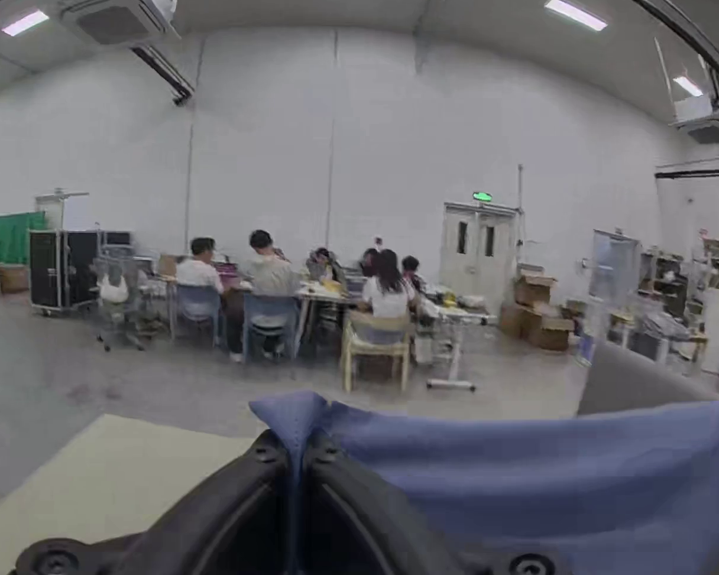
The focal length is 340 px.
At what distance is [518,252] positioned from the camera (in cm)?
617.9

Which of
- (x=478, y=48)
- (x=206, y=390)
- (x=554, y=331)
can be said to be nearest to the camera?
(x=206, y=390)

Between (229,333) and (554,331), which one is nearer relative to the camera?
(229,333)

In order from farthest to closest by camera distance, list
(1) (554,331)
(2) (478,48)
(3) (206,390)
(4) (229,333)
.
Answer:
1. (2) (478,48)
2. (1) (554,331)
3. (4) (229,333)
4. (3) (206,390)

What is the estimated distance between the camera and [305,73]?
529.6 cm

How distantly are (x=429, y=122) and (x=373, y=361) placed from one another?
14.534ft

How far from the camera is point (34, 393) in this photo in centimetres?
169.7

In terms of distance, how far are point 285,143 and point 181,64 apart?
9.254 ft

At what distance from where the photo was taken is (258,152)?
213.25 inches

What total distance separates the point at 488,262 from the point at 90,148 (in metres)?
8.37

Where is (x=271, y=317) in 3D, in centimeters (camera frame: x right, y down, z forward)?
(-77.1, 26.9, 288.8)

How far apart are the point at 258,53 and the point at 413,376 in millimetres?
6063

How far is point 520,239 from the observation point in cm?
615.4

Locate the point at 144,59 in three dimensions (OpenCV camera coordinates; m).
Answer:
(-2.838, -3.287, 3.320)

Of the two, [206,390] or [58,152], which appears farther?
[58,152]

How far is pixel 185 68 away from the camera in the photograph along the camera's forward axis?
196.68 inches

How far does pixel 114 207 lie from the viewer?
5.23m

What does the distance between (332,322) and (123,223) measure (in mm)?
4503

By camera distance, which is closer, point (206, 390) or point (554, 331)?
point (206, 390)

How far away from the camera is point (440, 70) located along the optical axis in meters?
5.55

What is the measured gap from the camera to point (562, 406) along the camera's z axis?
282.9cm

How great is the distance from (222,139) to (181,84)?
49.75 inches

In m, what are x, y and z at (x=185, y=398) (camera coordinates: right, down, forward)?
(-1.339, 0.888, 2.308)
